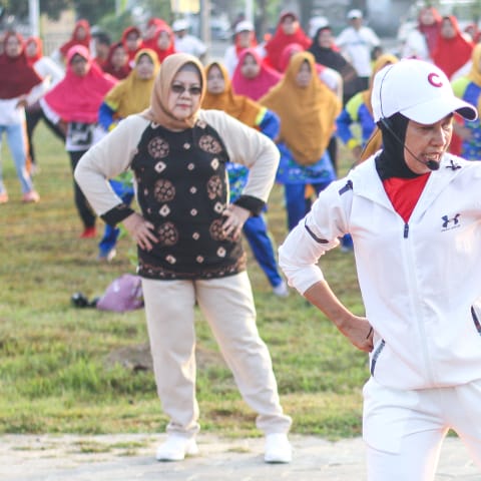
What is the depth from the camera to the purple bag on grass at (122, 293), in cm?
2204.8
